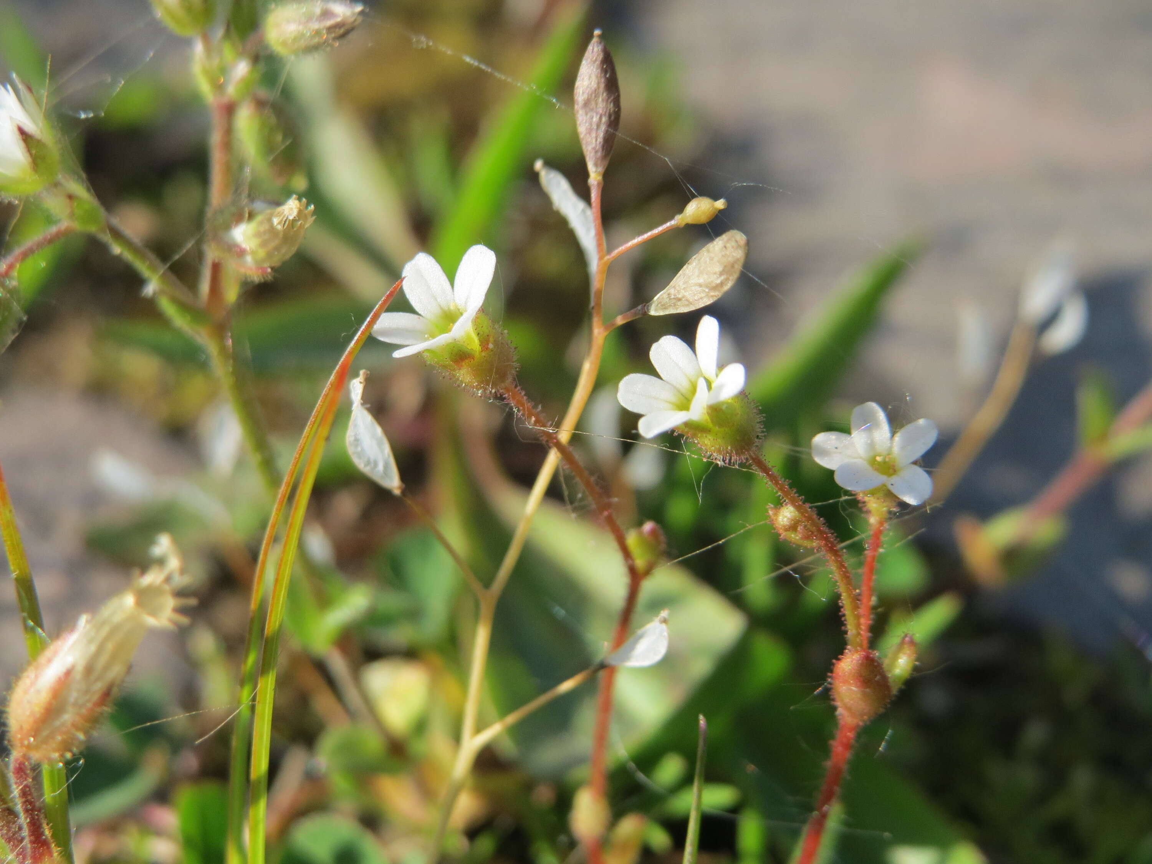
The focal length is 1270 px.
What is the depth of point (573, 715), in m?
0.089
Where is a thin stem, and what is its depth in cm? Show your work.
Location: (820, 545)
Edge pixels: (753, 448), (862, 639)
Apparent size = √((862 − 753)² + (639 − 448)²) = 220 px
Actual size ≈ 1.0 cm
Depth = focal length × actual size / apparent size = 1270 × 1.0 / 220 = 5.8 cm
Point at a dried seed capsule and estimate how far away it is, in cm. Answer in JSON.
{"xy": [597, 105], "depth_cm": 6.2}
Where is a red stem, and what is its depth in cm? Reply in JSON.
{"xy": [870, 578], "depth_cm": 6.0}
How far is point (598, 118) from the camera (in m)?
0.062
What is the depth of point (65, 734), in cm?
5.7
